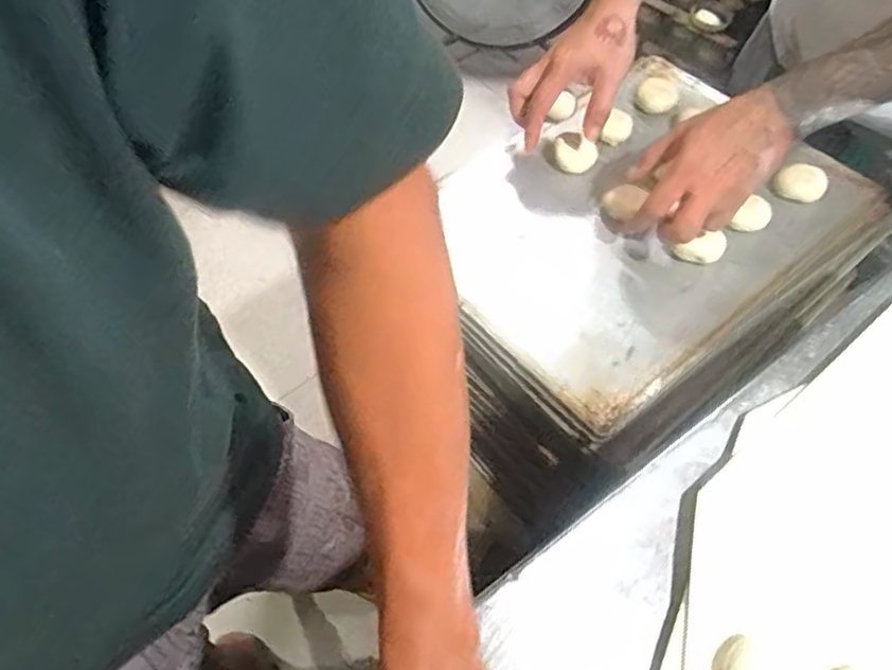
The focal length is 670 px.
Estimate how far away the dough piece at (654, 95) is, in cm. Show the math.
Edge pixels: (634, 95), (679, 95)
Physical span: about 5.5 cm
Span in the image = 679 - 634 = 45 px
Depth = focal length * physical span / span in the image = 670 * 5.5 / 45 = 81.9 cm
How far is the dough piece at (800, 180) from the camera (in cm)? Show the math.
Edge pixels: (771, 183), (828, 183)
Physical span: about 6.2 cm
Span in the image = 828 - 771 = 57 px
Depth = focal length * physical span / span in the image = 670 * 6.2 / 57 = 72.9 cm
